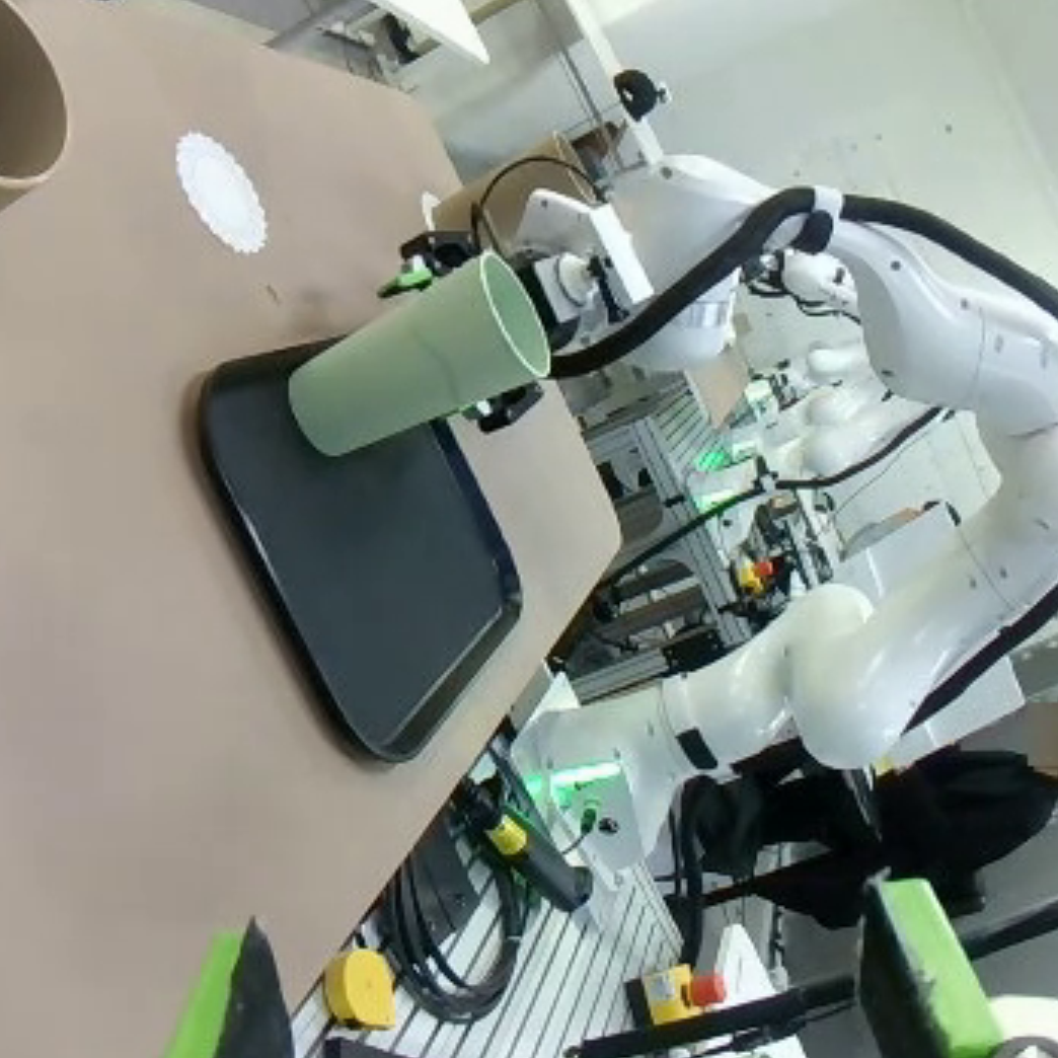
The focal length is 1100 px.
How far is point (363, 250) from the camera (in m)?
0.922
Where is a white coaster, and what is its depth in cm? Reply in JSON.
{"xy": [214, 180], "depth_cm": 72.7}
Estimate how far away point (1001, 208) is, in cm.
485.7
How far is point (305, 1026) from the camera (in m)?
0.685
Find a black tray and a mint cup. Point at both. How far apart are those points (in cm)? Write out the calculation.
Black tray: pixel (375, 545), depth ≈ 74.0 cm
Mint cup: pixel (463, 342), depth ≈ 64.7 cm
Offset in the image plane ≈ 14.0 cm
Depth offset = 74.0 − 64.7 = 9.3 cm
Total distance = √(offset in the image plane² + depth offset²) = √(14.0² + 9.3²) = 16.8 cm
